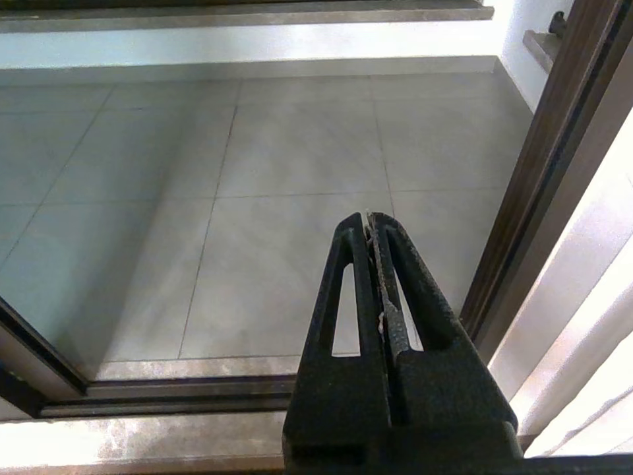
Where along the depth axis is the floor @ (280, 152), counting from the camera (meters)? Format: JSON
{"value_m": 1.51}

What's the depth to the surface at (460, 73) (meters)? Format: JSON
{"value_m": 1.76}

Estimate the distance between the camera and the surface at (101, 164). [meters] Format: JSON
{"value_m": 1.52}

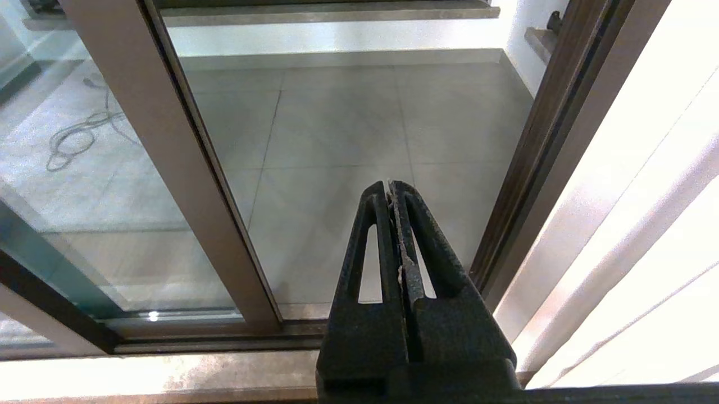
Where along the depth axis is the surface at (181, 115), counting from the camera (meters)? Format: JSON
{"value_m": 0.47}

What's the depth to the pale curtain @ (646, 196) (meters)? Format: JSON
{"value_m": 0.34}

Estimate the distance between the camera and the door stile @ (169, 169). [meters] Format: JSON
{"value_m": 0.54}

